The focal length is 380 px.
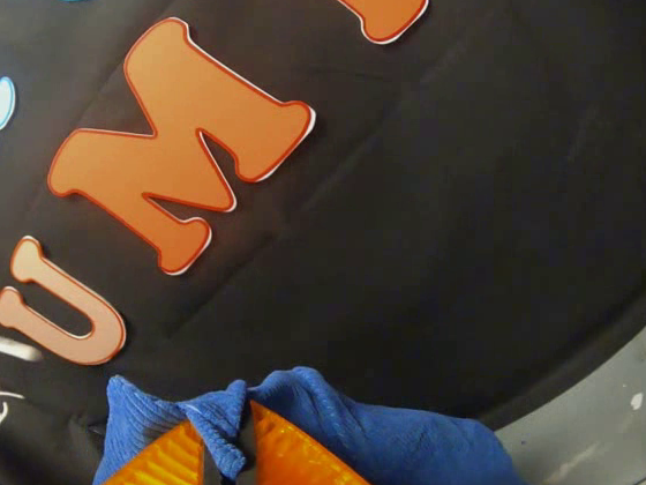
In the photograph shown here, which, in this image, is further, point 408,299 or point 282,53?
point 408,299

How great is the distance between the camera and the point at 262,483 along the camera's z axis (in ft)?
0.266

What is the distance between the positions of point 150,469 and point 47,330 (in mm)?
722

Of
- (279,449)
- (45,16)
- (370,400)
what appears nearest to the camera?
(279,449)

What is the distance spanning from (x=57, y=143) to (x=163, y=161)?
0.205 metres

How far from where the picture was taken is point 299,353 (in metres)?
0.669

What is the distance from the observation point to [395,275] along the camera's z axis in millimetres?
629

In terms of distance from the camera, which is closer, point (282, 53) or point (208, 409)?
point (208, 409)

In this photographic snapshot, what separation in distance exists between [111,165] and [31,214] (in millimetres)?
202

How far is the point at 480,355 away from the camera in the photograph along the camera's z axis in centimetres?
77.6

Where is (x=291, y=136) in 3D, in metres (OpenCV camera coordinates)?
(-0.039, -0.171, 0.512)

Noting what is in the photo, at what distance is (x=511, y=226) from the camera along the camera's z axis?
630mm

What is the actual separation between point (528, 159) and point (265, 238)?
19.43 inches

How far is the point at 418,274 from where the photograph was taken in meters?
0.637

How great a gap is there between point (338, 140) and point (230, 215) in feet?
0.679

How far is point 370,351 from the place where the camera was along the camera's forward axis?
0.701 meters

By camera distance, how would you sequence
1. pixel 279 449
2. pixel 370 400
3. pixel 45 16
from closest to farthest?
pixel 279 449, pixel 45 16, pixel 370 400

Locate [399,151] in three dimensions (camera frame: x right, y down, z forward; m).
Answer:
(0.123, -0.153, 0.547)

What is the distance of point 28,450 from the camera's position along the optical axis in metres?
0.509

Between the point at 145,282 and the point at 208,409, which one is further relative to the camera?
the point at 145,282

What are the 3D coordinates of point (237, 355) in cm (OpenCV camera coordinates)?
(-15.2, 24.0, 65.1)

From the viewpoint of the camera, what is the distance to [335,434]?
13.3 cm

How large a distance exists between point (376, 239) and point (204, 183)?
0.936 feet
